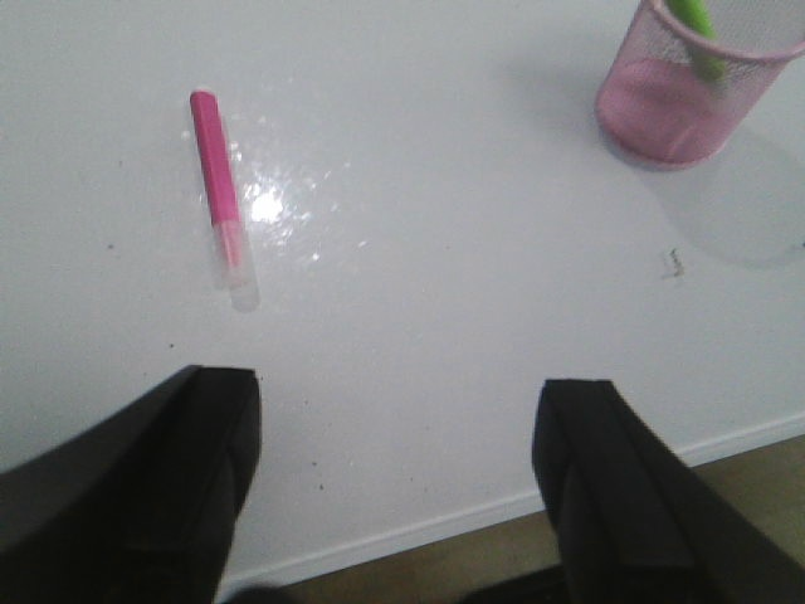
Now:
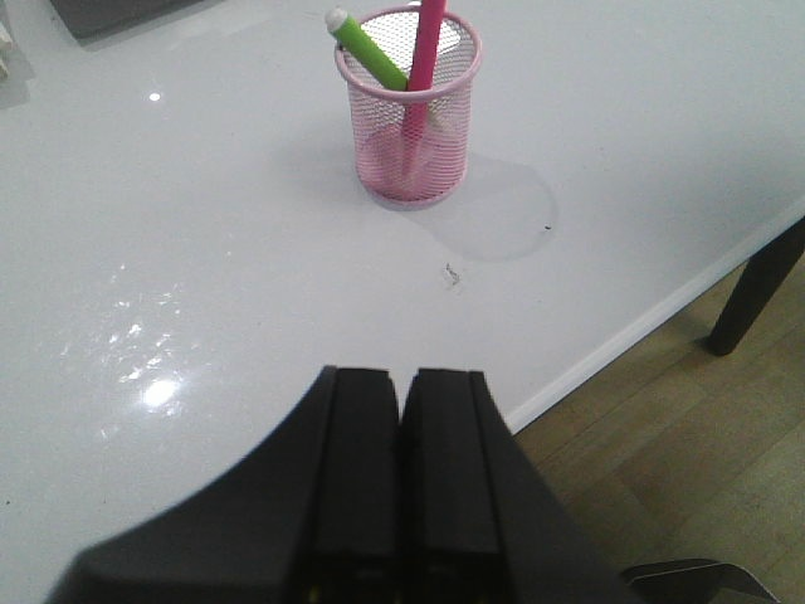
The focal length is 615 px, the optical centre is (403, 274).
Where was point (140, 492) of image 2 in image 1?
[297, 381]
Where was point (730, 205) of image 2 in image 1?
out of view
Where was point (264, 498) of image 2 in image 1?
on the gripper
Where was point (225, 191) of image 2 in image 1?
[446, 82]
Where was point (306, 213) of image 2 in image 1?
[527, 136]
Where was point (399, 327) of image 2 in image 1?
[598, 303]
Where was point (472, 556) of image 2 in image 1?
on the gripper
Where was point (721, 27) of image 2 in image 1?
out of view
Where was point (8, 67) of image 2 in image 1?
out of view
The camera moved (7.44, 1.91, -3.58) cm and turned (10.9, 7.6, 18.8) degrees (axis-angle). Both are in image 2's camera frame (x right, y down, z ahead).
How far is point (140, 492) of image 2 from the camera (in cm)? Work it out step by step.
Same point in image 1: (297, 381)
Lens distortion: small
With the camera's turn undone = (297, 381) rotated by (-10.9, -7.6, -18.8) degrees = (267, 556)
Parallax in x = 267 - 140 = 127 px
Pixels from centre = 267 - 403 = -136 px
Depth = (focal length × move right - pixels from centre × move ahead) / parallax = (615 × 7.44 - (-136) × (-3.58)) / 127 = (4575.6 - 486.88) / 127 = 4088.72 / 127 = 32.2 cm
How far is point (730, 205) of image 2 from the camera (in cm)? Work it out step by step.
Same point in image 1: out of view, so can't triangulate
Estimated depth ≈ 42.5 cm
